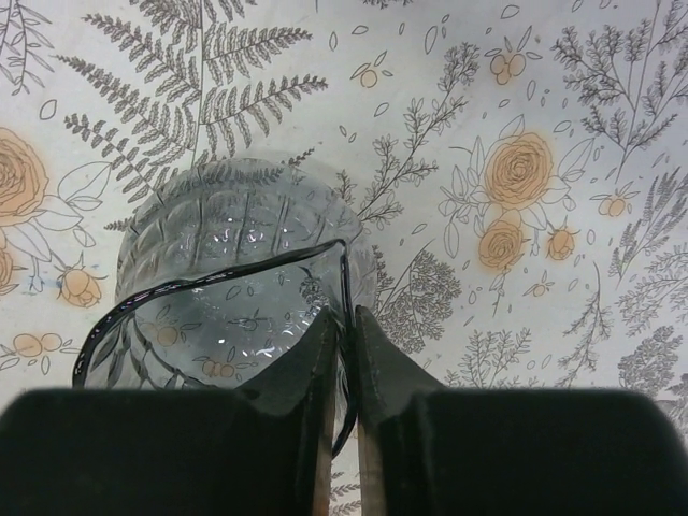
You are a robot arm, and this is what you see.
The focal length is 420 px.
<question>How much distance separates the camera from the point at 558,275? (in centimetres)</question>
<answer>25.1 cm</answer>
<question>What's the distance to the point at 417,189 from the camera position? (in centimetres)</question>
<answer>20.9 cm</answer>
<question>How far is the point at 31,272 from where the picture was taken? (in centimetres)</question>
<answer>18.4 cm</answer>
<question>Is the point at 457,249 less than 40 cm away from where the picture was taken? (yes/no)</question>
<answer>yes</answer>
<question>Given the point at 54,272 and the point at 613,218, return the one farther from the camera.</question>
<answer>the point at 613,218</answer>
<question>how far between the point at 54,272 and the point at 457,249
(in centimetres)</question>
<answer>19.5 cm</answer>
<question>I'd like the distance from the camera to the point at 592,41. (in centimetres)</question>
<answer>20.0 cm</answer>
